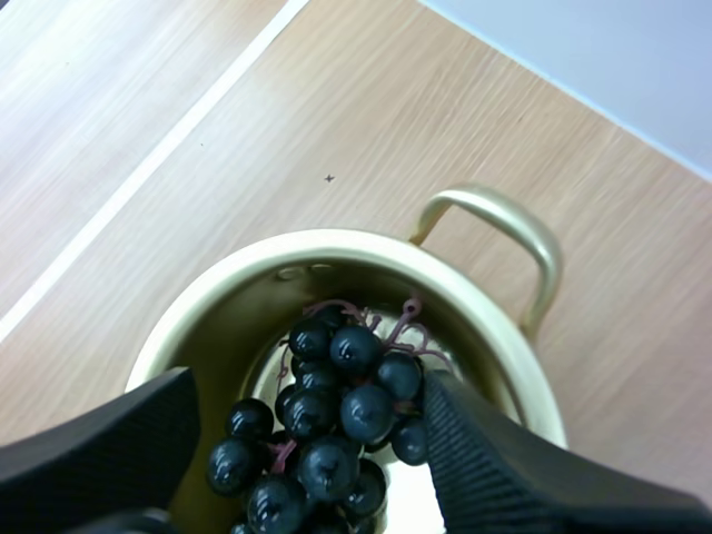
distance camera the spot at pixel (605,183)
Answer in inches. 8.3 in
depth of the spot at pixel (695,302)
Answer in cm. 19.2 cm
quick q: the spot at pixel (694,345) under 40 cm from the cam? yep
